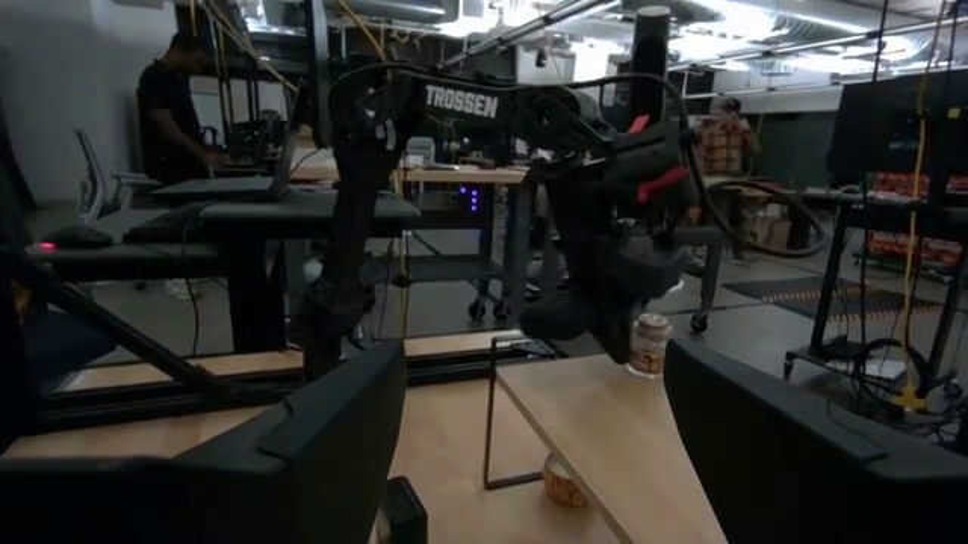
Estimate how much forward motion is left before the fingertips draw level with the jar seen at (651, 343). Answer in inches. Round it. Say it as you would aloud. fourteen inches
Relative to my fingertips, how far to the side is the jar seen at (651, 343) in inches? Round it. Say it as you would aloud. six inches right
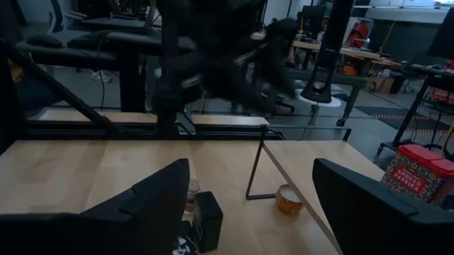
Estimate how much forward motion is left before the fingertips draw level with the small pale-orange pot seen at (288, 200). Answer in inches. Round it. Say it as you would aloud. twelve inches
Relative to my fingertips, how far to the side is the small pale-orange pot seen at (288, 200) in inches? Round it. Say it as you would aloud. four inches right
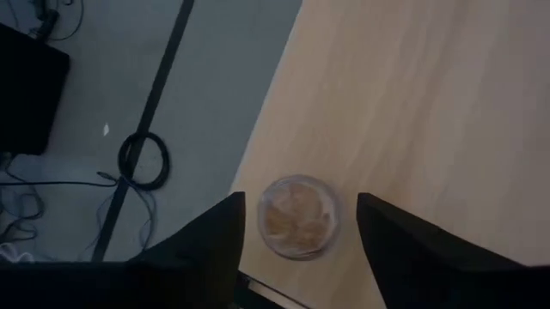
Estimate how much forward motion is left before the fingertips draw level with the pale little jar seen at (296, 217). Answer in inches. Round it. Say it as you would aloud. two inches
